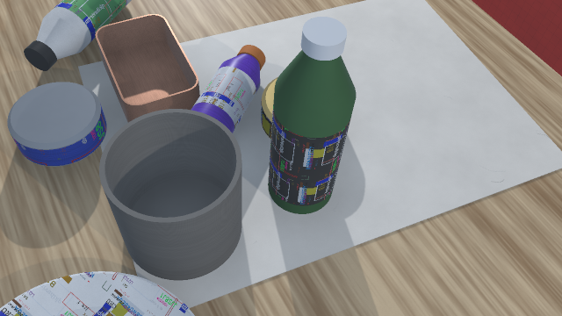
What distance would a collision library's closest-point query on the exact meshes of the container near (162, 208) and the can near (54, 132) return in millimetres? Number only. 69
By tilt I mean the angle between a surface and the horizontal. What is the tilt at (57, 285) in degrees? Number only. 33
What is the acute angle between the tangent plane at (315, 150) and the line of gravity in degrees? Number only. 0
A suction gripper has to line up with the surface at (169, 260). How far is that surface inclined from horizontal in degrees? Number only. 90
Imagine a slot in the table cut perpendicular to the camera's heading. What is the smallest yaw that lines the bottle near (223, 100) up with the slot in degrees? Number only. 69
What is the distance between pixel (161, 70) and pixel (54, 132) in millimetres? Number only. 146
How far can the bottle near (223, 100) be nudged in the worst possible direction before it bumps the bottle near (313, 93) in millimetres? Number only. 49
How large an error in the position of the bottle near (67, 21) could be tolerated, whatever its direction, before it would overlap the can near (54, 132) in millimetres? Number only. 36
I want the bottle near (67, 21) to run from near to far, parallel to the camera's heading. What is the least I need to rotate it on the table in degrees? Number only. 18
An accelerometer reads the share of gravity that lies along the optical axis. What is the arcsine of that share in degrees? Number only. 53
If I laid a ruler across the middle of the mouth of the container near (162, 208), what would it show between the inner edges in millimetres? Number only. 97
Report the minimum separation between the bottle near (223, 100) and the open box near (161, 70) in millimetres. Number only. 5
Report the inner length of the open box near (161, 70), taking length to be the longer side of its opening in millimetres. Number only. 123
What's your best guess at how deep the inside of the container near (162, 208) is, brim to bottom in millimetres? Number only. 93
